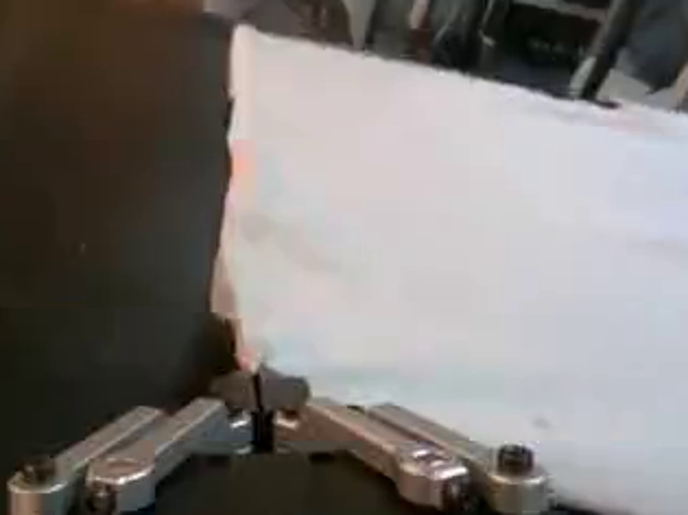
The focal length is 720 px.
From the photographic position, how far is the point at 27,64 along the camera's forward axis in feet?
1.53

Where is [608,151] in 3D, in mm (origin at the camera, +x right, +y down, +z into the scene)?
(191, -79, 568)

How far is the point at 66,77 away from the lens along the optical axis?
1.524 ft

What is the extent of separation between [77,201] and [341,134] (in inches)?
7.85

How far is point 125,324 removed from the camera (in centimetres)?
29.0

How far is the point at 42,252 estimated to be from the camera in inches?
12.28

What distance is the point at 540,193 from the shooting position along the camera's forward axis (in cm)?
48.5

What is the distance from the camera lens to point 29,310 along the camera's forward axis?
0.28 m

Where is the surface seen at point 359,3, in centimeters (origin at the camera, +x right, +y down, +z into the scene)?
(7.0, -129.0, 364.9)

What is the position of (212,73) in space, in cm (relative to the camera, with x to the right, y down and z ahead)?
(-9.9, -14.0, 53.2)

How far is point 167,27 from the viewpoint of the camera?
23.14 inches

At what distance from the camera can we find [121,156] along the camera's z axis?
0.40 meters

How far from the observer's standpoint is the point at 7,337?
0.870 feet

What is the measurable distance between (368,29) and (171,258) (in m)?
3.55
